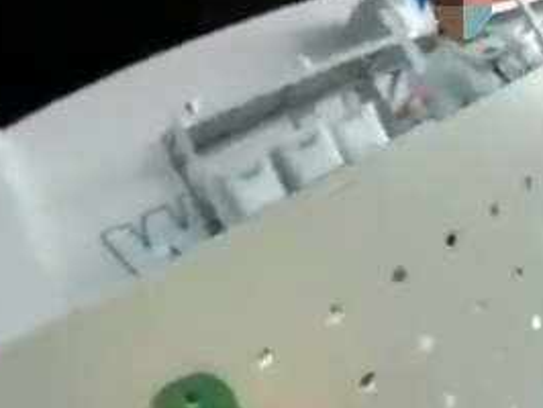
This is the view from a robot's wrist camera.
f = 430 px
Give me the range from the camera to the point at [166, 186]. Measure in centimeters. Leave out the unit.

254.8

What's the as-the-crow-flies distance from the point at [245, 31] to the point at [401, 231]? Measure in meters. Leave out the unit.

2.936

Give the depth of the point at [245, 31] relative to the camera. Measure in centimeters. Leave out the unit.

281.8

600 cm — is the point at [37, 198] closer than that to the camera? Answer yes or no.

yes

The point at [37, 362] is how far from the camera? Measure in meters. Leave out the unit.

0.108

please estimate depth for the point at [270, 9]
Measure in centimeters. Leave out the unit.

288.1

